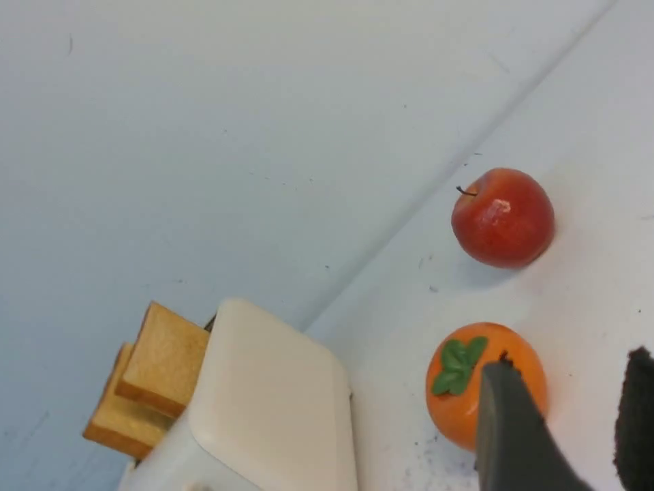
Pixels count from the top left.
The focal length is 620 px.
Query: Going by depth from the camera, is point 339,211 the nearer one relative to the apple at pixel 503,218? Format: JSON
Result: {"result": false}
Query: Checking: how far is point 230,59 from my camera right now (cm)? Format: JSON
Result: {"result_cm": 74.7}
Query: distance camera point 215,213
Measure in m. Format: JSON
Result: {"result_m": 0.836}
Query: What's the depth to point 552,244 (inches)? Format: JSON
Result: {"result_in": 20.0}
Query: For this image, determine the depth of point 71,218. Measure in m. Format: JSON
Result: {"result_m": 0.836}
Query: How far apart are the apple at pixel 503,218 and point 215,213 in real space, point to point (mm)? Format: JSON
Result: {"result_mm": 455}
